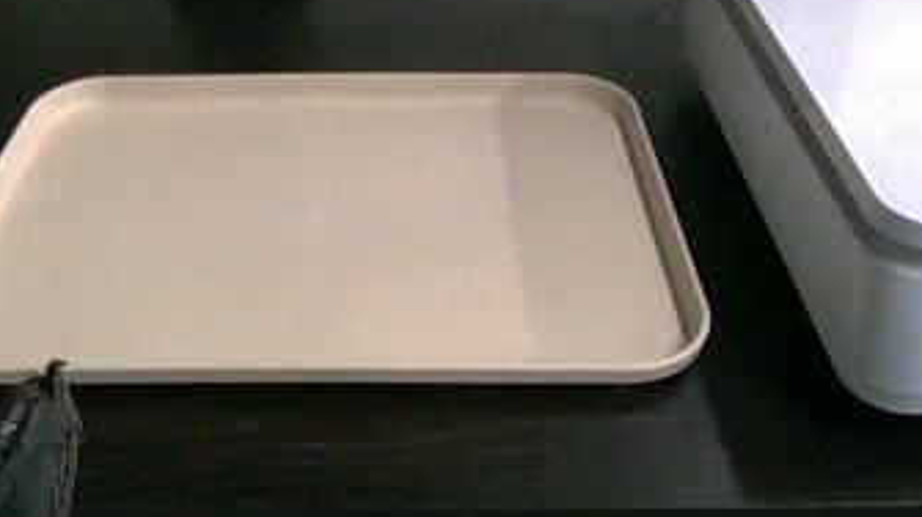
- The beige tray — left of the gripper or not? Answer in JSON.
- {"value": true}
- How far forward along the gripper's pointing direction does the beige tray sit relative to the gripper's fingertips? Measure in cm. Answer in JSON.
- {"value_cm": 32}
